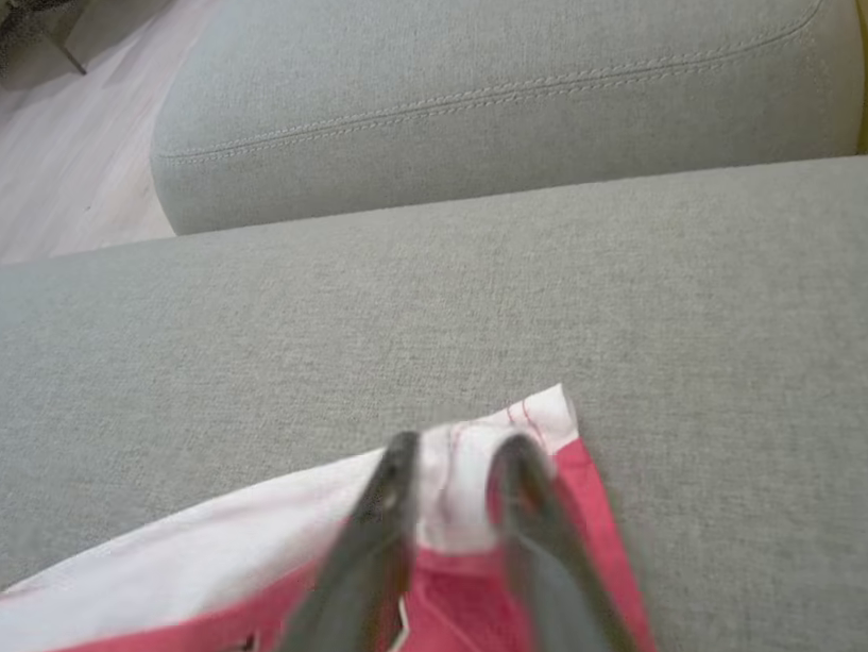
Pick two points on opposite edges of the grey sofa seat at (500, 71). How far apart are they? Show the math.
True size ~ 52.6 cm
Opposite edges: (161, 112), (858, 28)
Size in the image = sqrt((858 - 161)**2 + (112 - 28)**2) = 702 px
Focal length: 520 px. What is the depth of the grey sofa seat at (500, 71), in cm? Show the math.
Distance = focal length * true size / size in the image = 520 * 52.6 / 702 = 39.0 cm
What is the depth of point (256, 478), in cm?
19.1
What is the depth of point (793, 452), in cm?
14.2
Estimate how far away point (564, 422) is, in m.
0.163
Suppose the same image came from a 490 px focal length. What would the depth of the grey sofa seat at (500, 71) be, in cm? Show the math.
Distance = focal length * true size / size in the image = 490 * 52.6 / 702 = 36.7 cm
